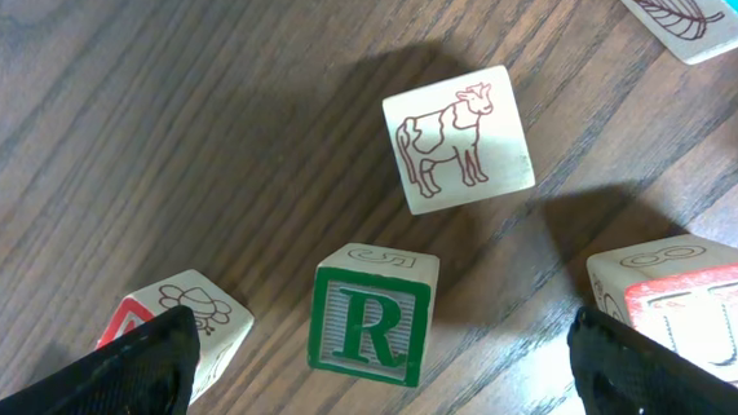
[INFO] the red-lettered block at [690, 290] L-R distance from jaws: right: 6.9 centimeters
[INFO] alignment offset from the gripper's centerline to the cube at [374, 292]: left: 0.0 centimeters / up: 0.2 centimeters
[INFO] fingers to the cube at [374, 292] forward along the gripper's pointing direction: 1.1 centimeters
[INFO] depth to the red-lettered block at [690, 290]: 9.0 centimeters
